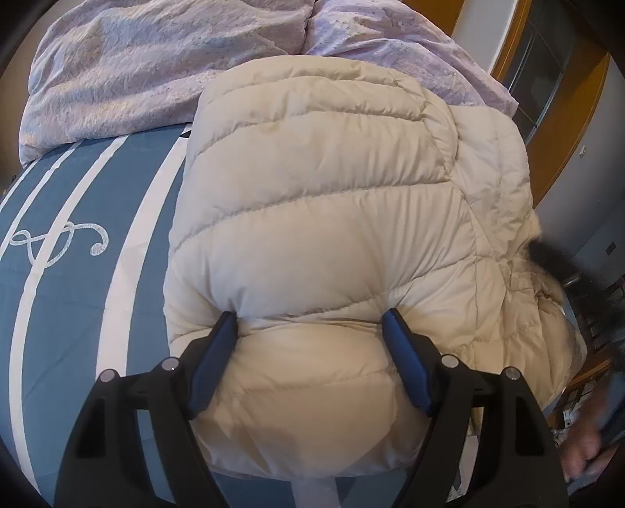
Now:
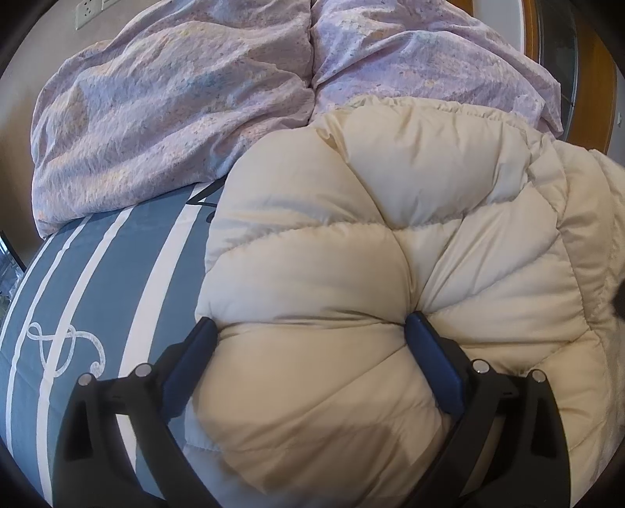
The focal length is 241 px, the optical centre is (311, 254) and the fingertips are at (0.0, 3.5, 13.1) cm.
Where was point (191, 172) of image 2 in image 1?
[186, 112]
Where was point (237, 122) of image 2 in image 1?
[233, 79]
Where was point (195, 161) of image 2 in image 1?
[192, 104]
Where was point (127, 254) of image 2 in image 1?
[127, 167]
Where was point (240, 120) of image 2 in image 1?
[236, 78]
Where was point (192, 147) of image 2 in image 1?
[195, 92]
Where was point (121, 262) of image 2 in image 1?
[122, 172]
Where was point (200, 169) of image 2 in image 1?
[194, 112]
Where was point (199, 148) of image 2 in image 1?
[200, 94]
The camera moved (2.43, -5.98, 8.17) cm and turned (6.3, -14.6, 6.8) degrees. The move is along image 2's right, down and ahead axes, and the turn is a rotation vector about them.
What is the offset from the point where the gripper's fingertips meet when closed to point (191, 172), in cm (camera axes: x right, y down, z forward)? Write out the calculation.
Match in image 1: (186, 112)
Lens distortion: too large to triangulate
Depth ≈ 28.5 cm
Right of the camera ≈ -16.4 cm
Down from the camera ≈ -11.2 cm
Offset = (right, down, depth) - fingertips = (-16.4, -11.2, 28.5) - (0.0, 3.5, 13.1) = (-16.4, -14.7, 15.4) cm
Between the fingers? no
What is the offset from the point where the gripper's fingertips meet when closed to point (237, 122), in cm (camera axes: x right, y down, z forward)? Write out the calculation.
Match in image 1: (233, 79)
Lens distortion: too large to triangulate
Depth ≈ 25.7 cm
Right of the camera ≈ -9.2 cm
Down from the camera ≈ -16.4 cm
Offset = (right, down, depth) - fingertips = (-9.2, -16.4, 25.7) - (0.0, 3.5, 13.1) = (-9.2, -19.9, 12.6) cm
Between the fingers? no
